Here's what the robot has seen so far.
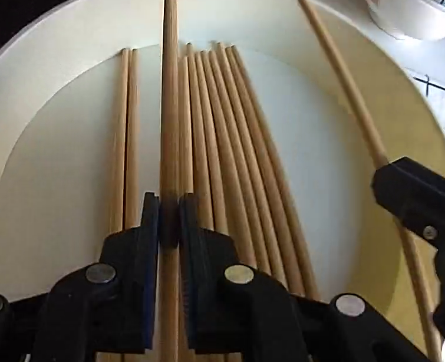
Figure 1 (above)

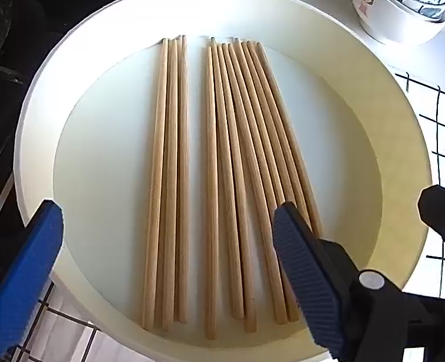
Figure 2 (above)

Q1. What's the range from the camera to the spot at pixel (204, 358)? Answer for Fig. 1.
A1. 181 mm

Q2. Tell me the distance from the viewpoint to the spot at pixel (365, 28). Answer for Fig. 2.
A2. 410 mm

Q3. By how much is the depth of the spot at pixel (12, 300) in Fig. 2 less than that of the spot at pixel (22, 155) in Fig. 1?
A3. 126 mm

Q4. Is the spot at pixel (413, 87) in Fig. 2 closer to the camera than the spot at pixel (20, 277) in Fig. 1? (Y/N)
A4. N

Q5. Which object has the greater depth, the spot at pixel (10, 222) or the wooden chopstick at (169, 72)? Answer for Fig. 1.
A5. the spot at pixel (10, 222)

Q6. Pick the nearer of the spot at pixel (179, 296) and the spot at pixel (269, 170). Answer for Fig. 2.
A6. the spot at pixel (179, 296)

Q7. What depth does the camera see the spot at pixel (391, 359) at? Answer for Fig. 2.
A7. 60 mm

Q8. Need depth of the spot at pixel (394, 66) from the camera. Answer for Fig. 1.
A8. 210 mm

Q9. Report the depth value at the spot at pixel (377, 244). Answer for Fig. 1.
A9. 226 mm

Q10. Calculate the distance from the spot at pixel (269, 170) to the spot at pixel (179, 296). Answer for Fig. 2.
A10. 113 mm

